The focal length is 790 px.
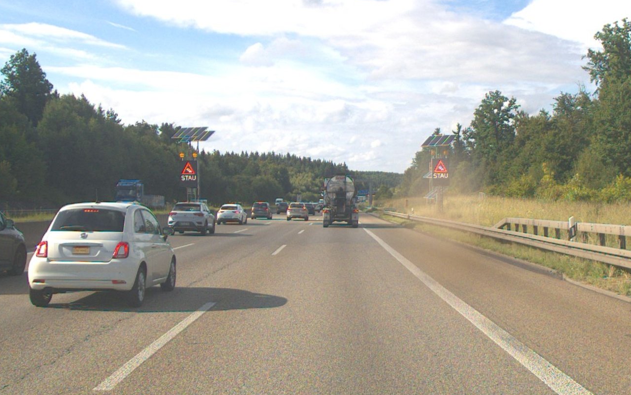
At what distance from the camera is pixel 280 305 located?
41.6 ft

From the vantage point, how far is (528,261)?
22247 millimetres

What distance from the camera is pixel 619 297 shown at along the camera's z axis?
13390mm

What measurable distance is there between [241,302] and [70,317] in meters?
2.81

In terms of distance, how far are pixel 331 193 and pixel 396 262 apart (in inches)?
1265

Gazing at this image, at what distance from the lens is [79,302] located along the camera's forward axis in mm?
11300

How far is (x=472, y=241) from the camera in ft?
105

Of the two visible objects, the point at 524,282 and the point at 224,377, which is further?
the point at 524,282

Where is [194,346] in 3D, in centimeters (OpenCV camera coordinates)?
(-135, 159, 893)

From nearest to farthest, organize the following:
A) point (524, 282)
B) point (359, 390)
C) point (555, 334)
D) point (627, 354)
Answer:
point (359, 390) → point (627, 354) → point (555, 334) → point (524, 282)

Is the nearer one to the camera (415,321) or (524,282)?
(415,321)

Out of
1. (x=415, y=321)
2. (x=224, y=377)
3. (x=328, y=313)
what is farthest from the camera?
(x=328, y=313)

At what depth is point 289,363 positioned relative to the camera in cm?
799

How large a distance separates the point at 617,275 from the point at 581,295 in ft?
5.71

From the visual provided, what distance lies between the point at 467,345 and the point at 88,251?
5149 millimetres

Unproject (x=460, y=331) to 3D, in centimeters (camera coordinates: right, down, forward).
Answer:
(185, 162, 998)

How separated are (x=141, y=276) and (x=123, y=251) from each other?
2.45 feet

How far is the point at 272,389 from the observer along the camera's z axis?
682 cm

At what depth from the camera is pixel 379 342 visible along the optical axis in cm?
915

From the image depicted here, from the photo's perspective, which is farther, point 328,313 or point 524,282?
point 524,282

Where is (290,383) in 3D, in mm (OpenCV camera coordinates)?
(-218, 1586, 7103)

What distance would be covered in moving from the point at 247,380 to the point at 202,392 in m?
0.54

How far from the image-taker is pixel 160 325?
34.7ft
